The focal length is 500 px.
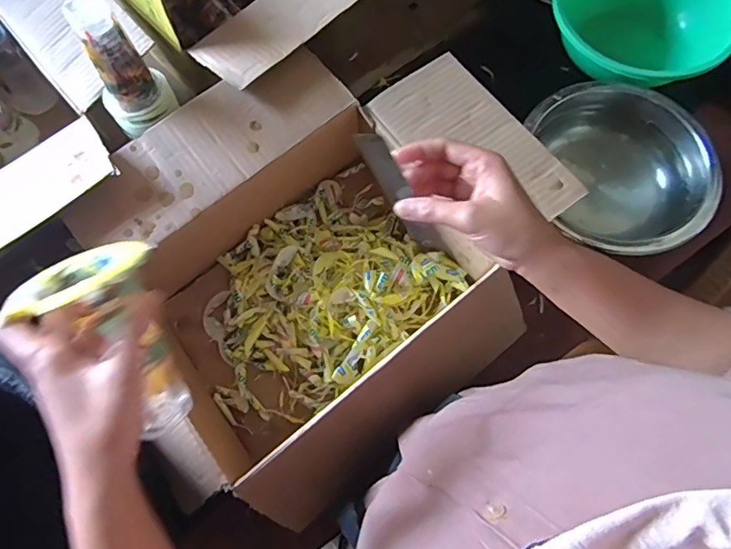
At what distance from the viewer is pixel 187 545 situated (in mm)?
536

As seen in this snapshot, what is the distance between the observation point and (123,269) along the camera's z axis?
27.7 cm

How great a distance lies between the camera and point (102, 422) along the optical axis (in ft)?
0.871

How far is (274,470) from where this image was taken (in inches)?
19.42

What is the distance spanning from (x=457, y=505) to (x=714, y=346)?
7.96 inches

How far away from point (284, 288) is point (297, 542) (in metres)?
0.290

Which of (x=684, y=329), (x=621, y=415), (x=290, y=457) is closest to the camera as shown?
(x=621, y=415)

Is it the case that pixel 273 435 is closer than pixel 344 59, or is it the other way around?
pixel 273 435

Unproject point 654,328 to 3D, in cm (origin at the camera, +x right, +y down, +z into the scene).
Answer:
(19.2, 3.5, 35.0)

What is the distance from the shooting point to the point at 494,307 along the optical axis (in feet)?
1.812

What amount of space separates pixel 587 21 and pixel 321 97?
1.485 feet

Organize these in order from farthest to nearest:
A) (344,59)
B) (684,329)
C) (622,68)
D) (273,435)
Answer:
(344,59) > (622,68) > (273,435) > (684,329)

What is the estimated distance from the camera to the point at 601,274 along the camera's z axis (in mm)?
345

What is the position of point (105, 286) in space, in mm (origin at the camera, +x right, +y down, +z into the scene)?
(-146, 6, 275)

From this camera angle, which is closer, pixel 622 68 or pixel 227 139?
pixel 227 139

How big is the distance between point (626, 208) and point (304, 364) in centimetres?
45.2

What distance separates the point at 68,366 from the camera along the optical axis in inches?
10.91

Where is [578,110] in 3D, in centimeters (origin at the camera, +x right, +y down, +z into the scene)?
(27.2, -21.2, 64.9)

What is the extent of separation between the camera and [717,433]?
23.0 cm

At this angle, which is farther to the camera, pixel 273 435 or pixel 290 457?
pixel 273 435

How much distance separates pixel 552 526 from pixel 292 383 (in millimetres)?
388

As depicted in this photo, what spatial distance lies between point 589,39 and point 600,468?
704 mm

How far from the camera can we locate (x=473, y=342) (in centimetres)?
55.7
